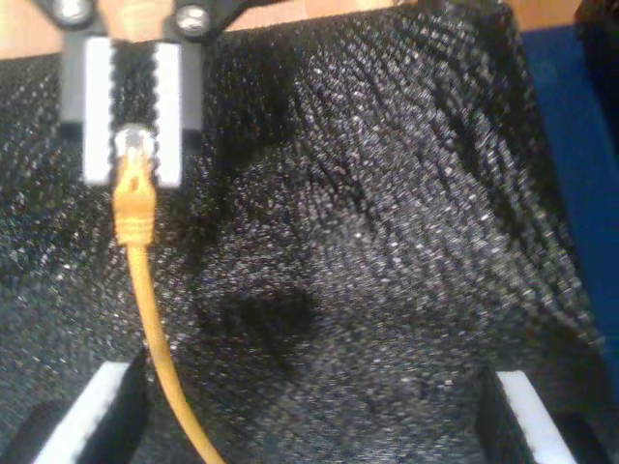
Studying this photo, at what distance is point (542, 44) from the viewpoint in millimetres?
527

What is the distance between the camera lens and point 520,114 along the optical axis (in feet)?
1.525

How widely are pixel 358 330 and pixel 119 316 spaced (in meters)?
0.172

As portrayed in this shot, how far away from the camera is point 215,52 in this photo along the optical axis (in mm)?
474

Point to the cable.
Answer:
(155, 328)

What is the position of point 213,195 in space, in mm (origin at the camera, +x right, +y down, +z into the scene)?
(-79, -26, 448)

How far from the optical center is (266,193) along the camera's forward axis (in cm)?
45.0

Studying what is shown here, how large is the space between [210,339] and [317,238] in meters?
0.108

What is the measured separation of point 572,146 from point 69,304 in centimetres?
41.8

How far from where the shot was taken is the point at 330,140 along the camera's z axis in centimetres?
45.8

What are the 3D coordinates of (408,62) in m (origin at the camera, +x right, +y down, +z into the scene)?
(0.074, -0.134, 0.473)

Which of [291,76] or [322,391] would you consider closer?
[322,391]

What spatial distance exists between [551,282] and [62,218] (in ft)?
1.196

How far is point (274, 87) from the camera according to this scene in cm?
46.6

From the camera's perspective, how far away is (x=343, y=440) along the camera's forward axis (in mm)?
407

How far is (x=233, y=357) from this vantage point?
0.419m

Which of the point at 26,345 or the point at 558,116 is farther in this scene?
the point at 558,116

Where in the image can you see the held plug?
(133, 146)
